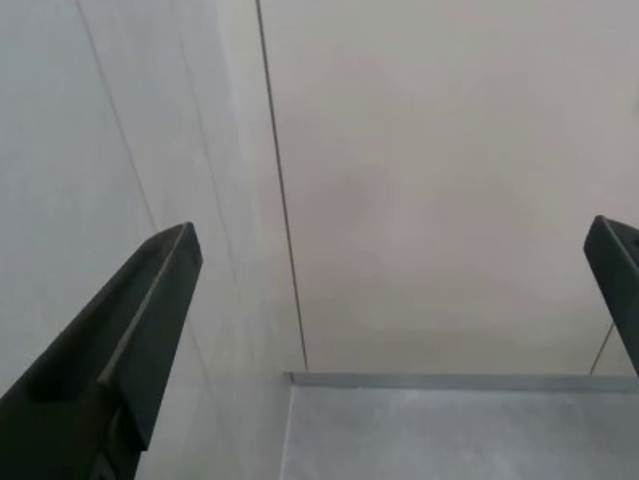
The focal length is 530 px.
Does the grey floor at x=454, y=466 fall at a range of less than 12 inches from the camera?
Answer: nope
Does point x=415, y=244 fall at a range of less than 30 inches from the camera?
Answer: yep
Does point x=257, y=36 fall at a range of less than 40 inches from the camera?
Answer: yep
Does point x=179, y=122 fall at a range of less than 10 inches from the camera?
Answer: nope
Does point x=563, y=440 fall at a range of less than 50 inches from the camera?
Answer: yep
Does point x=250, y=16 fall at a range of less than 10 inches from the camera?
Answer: nope
